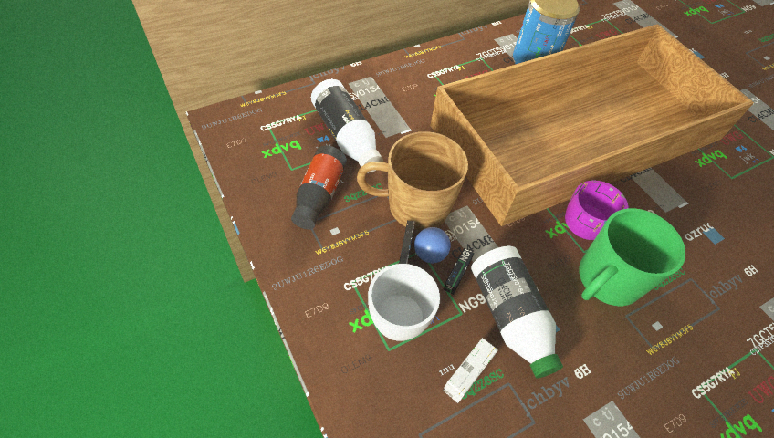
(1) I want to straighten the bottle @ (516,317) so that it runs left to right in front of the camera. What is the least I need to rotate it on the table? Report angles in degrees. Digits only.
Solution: 72
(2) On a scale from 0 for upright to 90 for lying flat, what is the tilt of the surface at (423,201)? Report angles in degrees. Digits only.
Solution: 3
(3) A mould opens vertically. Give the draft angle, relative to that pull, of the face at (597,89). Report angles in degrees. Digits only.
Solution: 90
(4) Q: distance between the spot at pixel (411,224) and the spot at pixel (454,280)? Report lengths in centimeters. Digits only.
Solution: 8.4
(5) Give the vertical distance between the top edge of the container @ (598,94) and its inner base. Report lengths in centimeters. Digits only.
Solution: 6.9
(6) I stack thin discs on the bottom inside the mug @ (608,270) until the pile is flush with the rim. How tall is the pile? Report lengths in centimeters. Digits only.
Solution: 7.9
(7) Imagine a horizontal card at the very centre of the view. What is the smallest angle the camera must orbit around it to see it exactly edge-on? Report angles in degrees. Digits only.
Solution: 56
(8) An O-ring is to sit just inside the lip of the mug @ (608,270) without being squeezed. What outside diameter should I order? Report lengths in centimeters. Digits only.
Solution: 7.9
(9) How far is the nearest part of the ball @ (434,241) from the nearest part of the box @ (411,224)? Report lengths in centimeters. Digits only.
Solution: 0.4
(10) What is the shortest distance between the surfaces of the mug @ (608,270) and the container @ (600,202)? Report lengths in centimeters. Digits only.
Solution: 0.7
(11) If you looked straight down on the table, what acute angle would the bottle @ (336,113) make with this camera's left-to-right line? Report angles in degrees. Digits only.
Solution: 62
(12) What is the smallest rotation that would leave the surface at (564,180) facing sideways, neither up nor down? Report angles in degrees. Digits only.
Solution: 0
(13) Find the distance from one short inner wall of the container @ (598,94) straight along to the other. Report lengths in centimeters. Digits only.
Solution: 39.1
